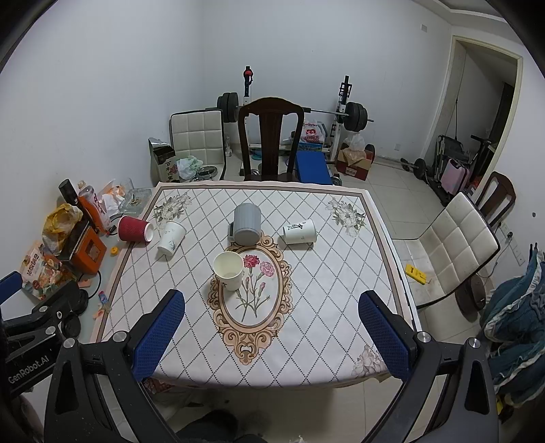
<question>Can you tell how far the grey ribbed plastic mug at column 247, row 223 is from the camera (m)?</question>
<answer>0.57m.</answer>
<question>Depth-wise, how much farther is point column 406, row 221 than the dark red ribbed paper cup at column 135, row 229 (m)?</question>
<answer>1.20m.</answer>
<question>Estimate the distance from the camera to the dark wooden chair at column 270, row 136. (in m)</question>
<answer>1.24m.</answer>
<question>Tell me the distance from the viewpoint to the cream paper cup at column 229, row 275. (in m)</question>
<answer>0.48m.</answer>
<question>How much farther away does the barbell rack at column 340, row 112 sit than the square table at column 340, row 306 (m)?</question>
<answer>1.31m.</answer>
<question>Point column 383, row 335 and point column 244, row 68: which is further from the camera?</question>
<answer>Point column 244, row 68.</answer>
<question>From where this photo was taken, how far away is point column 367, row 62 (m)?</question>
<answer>1.52m.</answer>
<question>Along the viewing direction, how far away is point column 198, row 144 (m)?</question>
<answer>1.37m.</answer>
